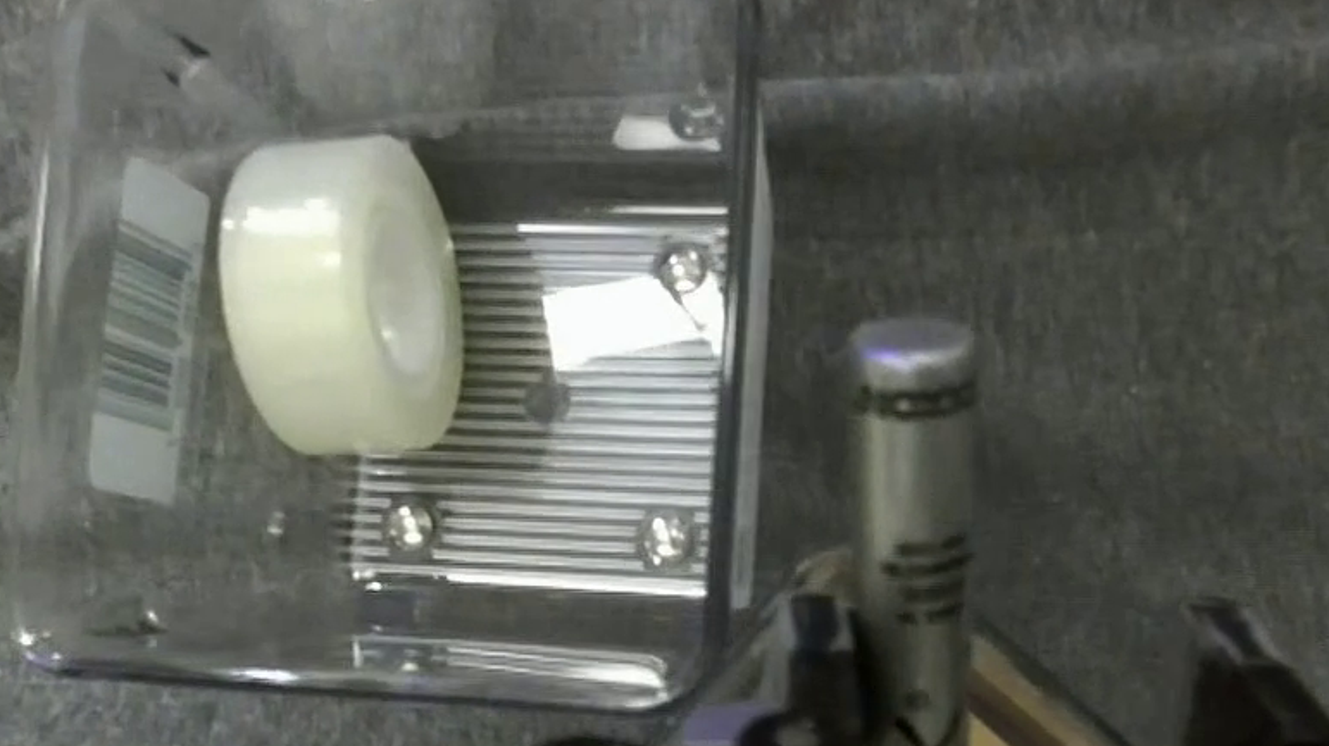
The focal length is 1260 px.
Is the measured width of the tape roll at 343,297 above 2.9 inches?
(A) No
(B) Yes
(A) No
Given the grey-white marker at 917,486, is the tape roll at 343,297 left or right of it in the image?
(A) left
(B) right
(A) left
The grey-white marker at 917,486 remains still. In the picture, must the tape roll at 343,297 travel down or up to get to it?
(A) up
(B) down
(B) down
